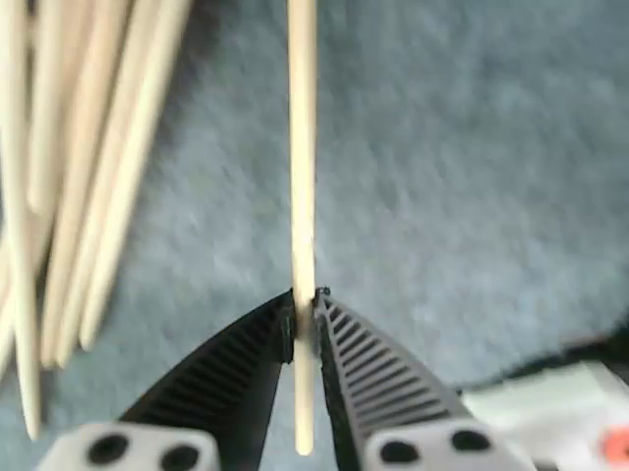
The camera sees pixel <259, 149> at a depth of 117mm.
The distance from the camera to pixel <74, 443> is 71mm.
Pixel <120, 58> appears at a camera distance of 103mm.
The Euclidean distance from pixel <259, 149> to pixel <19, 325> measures 98mm.
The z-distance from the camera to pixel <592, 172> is 124mm.
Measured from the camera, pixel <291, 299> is 129mm away.
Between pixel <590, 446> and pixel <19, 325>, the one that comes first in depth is pixel <19, 325>.
